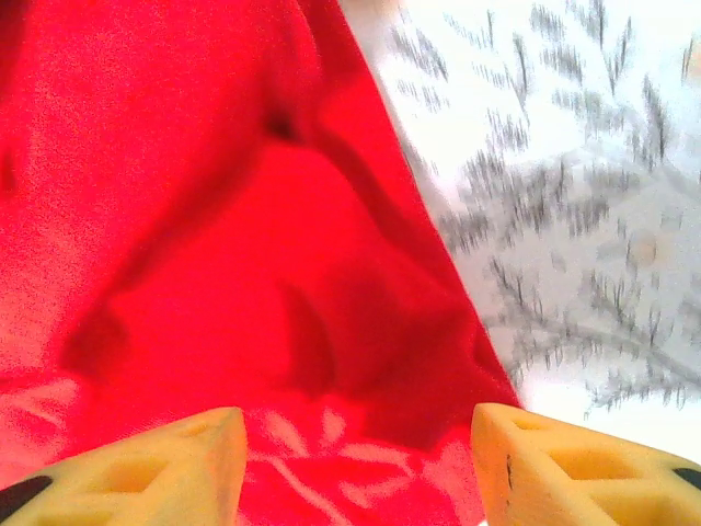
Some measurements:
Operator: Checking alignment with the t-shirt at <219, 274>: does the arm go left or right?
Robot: left
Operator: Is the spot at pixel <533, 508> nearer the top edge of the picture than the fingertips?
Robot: no
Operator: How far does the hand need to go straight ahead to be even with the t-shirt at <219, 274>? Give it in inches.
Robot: 3.0
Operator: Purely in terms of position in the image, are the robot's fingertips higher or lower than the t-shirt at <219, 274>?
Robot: lower
